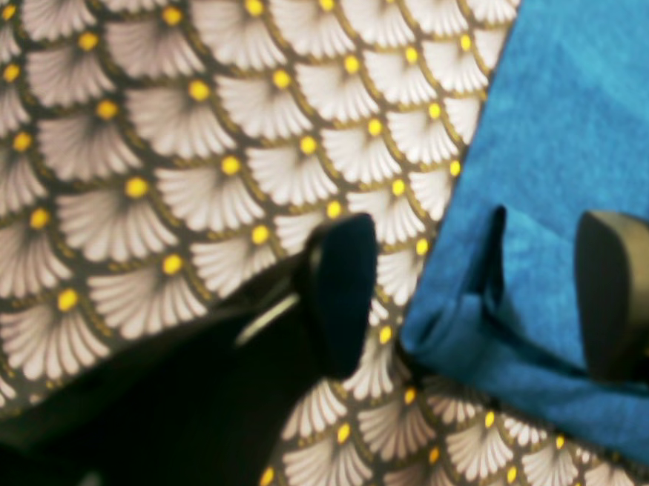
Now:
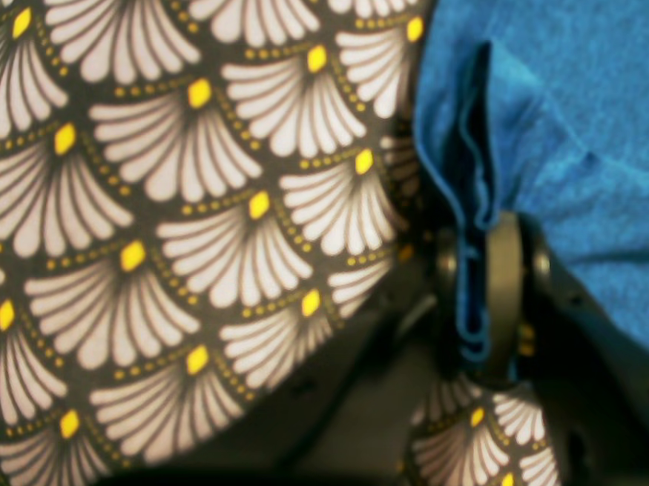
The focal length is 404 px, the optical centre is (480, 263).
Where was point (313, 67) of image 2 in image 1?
[331, 215]
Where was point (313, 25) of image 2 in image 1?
[333, 190]
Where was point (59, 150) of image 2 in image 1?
[171, 271]
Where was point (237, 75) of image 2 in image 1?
[283, 223]
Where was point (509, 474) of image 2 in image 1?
out of view
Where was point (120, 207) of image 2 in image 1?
[203, 307]
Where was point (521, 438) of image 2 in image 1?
[471, 478]
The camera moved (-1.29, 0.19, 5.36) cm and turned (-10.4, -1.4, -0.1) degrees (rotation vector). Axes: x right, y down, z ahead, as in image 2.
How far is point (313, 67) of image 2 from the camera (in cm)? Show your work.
Same point in image 1: (331, 215)
Lens distortion: small
Corrected for the turn = (331, 215) rotated by (10.4, 1.4, 0.1) degrees = (337, 139)
Parallax in y = 139 - 67 = 72 px
Pixels from centre = 139 - 263 = -124 px
Depth = (focal length * move down - pixels from centre * move ahead) / parallax = (404 * 0.19 - (-124) * 5.36) / 72 = (76.76 - (-664.64)) / 72 = 741.4 / 72 = 10.3 cm
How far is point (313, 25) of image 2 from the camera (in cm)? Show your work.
Same point in image 1: (333, 190)
Lens distortion: small
Corrected for the turn = (333, 190) rotated by (10.4, 1.4, 0.1) degrees = (337, 112)
Parallax in y = 112 - 25 = 87 px
Pixels from centre = 112 - 263 = -151 px
Depth = (focal length * move down - pixels from centre * move ahead) / parallax = (404 * 0.19 - (-151) * 5.36) / 87 = (76.76 - (-809.36)) / 87 = 886.12 / 87 = 10.2 cm
